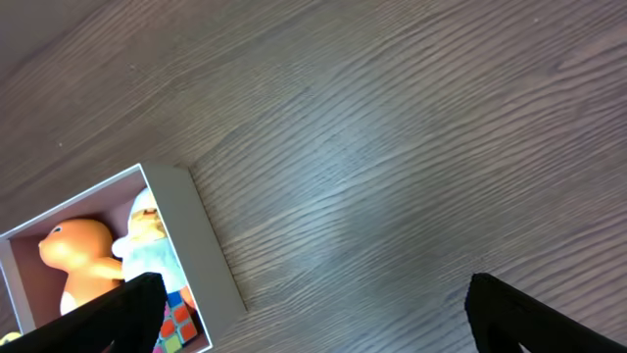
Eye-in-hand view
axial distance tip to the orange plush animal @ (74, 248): 0.22 meters
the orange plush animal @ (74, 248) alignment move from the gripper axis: 0.27 meters left; 0.15 meters down
